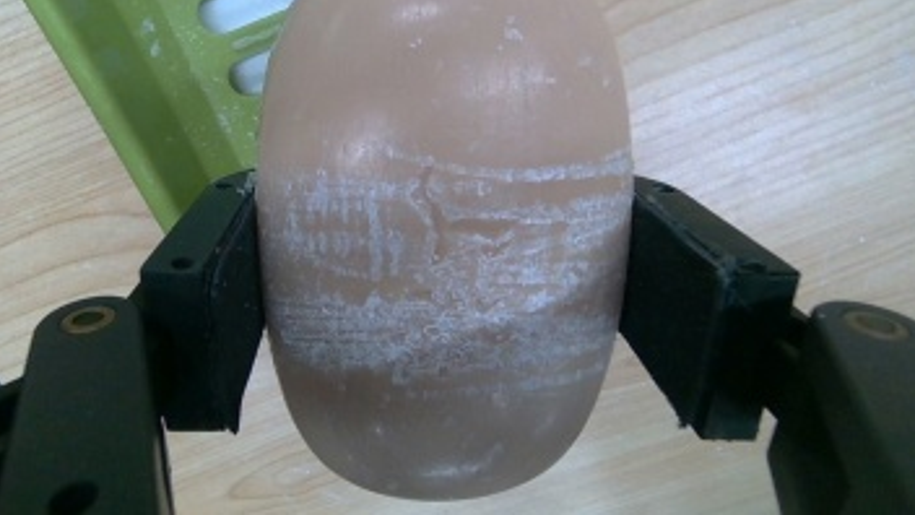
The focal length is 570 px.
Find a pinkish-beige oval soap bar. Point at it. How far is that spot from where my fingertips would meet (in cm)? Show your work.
Where the fingertips would meet: pixel (427, 240), depth ≈ 11.4 cm
Pinkish-beige oval soap bar: pixel (445, 165), depth ≈ 6.4 cm
Ahead = object depth - fingertip depth = 6.4 - 11.4 = -5.0 cm
Right of the fingertips ≈ -0.2 cm
Down from the fingertips ≈ -1.2 cm
Distance = sqrt(ahead^2 + right^2 + down^2) = sqrt((-5.0)^2 + (-0.2)^2 + (-1.2)^2) = 5.1 cm
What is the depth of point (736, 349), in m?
0.067
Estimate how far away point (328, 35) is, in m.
0.067
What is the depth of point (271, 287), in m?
0.080
